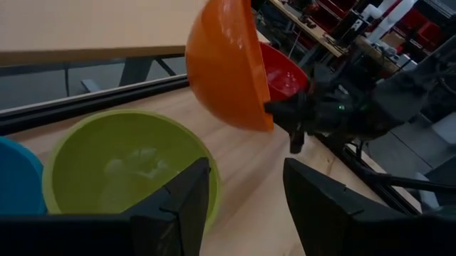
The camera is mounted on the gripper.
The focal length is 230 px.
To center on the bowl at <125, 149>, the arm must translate left.
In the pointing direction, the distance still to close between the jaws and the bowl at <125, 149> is 190 millimetres.
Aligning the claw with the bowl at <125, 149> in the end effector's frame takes 153 millimetres to the left and 77 millimetres down.
